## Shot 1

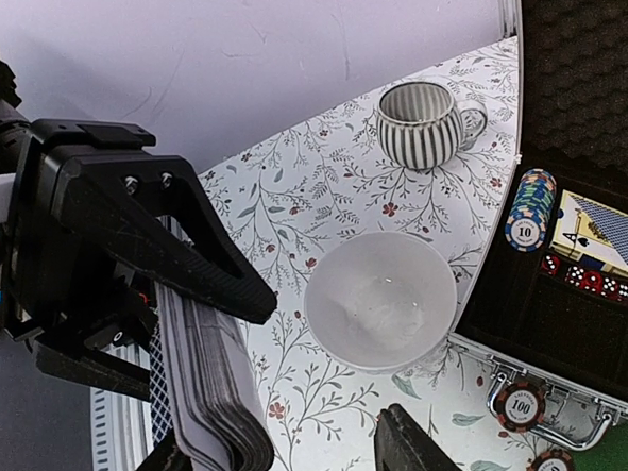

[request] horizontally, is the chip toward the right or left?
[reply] Right
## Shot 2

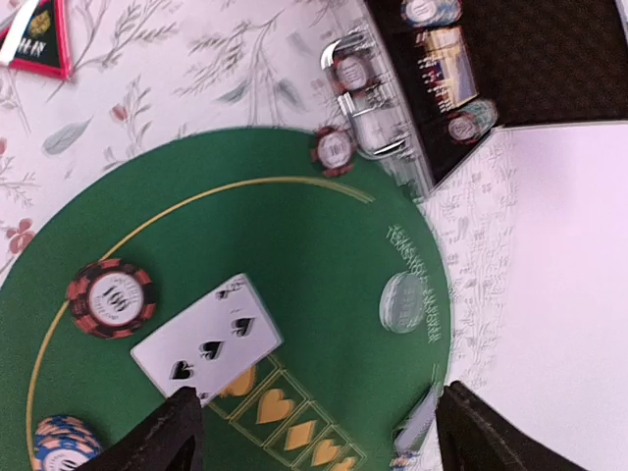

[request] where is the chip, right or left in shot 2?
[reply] Left
